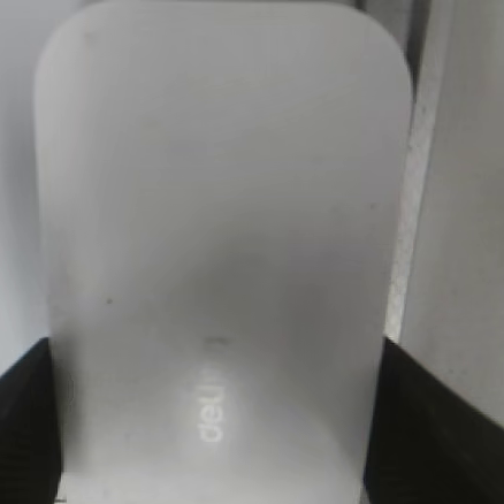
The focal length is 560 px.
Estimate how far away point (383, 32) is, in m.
0.088
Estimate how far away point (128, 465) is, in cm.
11.1
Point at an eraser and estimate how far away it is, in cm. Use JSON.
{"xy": [214, 288], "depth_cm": 9.8}
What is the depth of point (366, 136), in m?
0.091
